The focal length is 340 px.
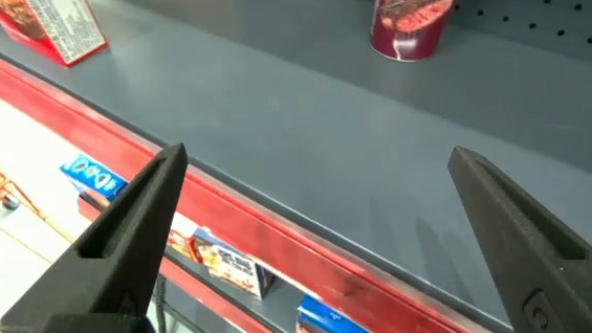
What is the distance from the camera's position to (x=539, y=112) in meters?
0.33

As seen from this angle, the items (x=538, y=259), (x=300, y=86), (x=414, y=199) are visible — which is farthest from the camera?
(x=300, y=86)

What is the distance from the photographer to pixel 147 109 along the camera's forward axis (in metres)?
0.30

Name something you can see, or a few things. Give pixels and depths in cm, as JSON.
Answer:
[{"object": "red-and-white wafer box", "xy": [52, 20], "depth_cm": 29.8}]

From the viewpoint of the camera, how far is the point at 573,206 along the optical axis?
0.870ft

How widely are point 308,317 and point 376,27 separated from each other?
38.6cm

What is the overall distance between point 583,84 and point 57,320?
0.46 m

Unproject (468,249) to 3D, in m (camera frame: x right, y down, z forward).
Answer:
(0.122, 0.059, 0.239)

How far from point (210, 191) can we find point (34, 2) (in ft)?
0.71

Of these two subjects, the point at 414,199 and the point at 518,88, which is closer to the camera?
the point at 414,199

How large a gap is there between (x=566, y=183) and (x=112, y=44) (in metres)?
0.45

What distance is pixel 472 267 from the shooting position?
23.1cm

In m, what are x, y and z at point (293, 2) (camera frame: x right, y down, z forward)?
(-0.003, -0.207, 0.428)

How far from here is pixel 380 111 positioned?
31.5 centimetres

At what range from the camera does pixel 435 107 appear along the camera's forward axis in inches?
12.67

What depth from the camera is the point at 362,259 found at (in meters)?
0.23

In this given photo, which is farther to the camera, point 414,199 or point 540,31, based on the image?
point 540,31

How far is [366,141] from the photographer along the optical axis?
29.2 cm
